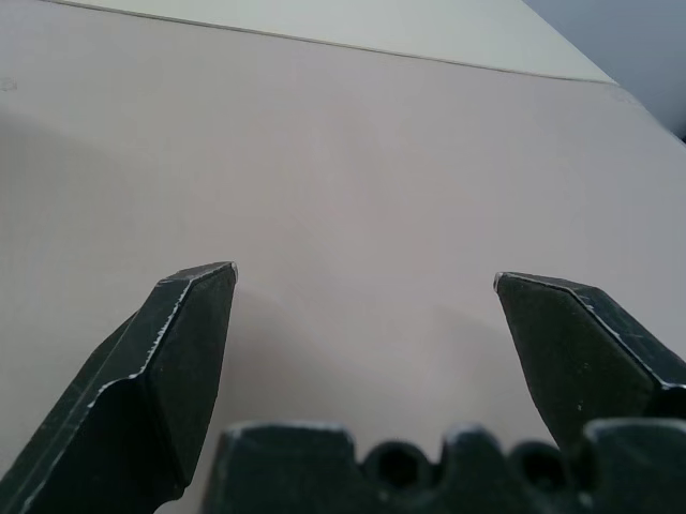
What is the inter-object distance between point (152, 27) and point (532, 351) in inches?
8.76

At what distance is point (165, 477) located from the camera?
65 mm

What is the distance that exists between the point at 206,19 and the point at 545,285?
0.225 metres

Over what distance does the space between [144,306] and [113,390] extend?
0.054ft

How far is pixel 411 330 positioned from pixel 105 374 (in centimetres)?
8.0

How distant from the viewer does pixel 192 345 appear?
0.070 meters

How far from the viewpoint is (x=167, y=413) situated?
0.061 meters

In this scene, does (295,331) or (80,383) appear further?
(295,331)

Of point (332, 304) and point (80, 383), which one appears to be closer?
point (80, 383)

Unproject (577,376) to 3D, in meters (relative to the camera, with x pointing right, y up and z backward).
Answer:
(0.041, -0.020, -0.071)

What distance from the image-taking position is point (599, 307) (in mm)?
70

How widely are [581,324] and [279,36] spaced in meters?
0.228

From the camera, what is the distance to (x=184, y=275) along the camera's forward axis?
8.1cm

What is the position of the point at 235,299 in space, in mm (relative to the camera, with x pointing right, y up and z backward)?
(-26, -11, -109)

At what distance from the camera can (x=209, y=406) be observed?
7.8 centimetres

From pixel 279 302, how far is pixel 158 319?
0.049 meters

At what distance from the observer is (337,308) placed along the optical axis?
0.386ft

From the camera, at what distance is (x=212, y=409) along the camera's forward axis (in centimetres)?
8.1

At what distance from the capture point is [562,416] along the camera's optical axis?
2.97 inches

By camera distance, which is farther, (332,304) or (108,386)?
(332,304)

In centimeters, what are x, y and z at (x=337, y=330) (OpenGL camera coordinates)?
(0.0, -2.0, -11.2)
